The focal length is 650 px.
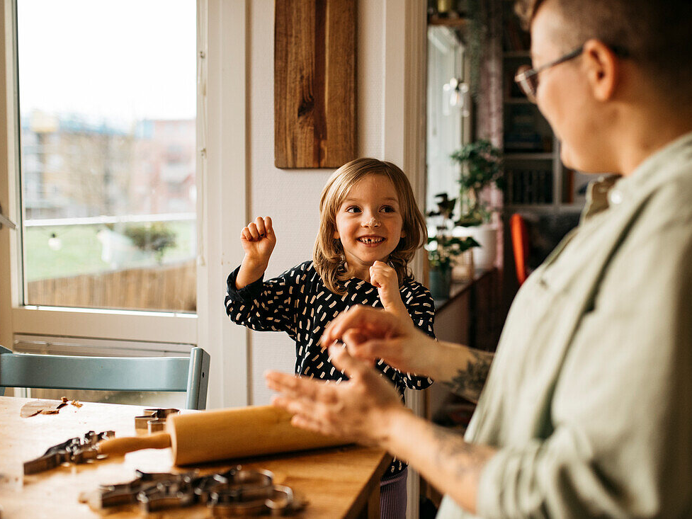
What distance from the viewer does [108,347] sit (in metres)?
2.46

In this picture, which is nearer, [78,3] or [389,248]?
[389,248]

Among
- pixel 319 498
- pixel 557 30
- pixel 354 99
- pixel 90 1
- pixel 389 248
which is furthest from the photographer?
pixel 90 1

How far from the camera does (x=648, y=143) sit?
2.19 ft

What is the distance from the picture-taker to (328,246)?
1.69 m

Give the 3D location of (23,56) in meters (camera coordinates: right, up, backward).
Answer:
(-1.25, 0.79, -2.55)

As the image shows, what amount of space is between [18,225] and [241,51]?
118cm

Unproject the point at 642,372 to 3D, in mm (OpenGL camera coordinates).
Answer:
(250, -95, -550)

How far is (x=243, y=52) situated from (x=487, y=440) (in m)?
1.71

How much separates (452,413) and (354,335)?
9.03ft

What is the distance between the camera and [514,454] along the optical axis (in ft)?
2.07

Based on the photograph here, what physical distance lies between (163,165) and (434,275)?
4.49ft

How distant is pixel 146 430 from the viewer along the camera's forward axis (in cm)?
111

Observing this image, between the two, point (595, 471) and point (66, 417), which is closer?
point (595, 471)

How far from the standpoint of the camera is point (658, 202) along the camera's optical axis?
597 mm

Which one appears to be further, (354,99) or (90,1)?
(90,1)

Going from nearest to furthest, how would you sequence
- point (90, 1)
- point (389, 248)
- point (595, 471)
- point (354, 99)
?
1. point (595, 471)
2. point (389, 248)
3. point (354, 99)
4. point (90, 1)

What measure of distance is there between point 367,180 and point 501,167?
11.1ft

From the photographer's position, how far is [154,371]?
150 centimetres

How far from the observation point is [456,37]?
183 inches

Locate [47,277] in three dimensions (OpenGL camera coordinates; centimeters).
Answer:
(-118, -7, -260)

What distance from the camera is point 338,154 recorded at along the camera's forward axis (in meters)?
2.04

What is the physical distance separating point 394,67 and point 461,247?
1385 millimetres
